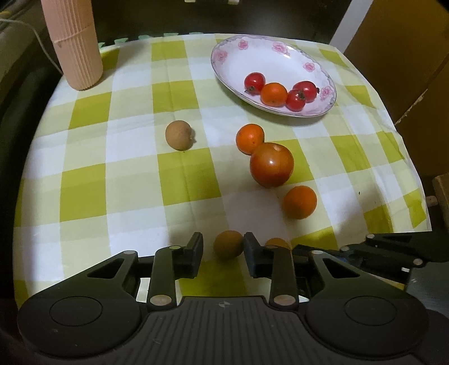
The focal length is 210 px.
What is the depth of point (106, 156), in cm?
19.4
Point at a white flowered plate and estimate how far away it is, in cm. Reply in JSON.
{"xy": [237, 56], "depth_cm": 27.2}
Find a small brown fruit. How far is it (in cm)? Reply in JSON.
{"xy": [178, 132], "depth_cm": 19.5}
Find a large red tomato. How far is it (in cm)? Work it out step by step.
Position in the image: (272, 162)
Edges: (258, 183), (284, 146)
Apparent span = √((284 - 258)² + (183 - 146)²) = 45 px
True span ≈ 4.3 cm
Distance = focal length · true span / apparent span = 210 · 4.3 / 45 = 20.1 cm
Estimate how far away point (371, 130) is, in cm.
27.6
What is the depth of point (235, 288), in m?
0.17
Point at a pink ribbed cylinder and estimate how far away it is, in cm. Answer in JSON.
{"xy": [81, 48], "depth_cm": 16.4}
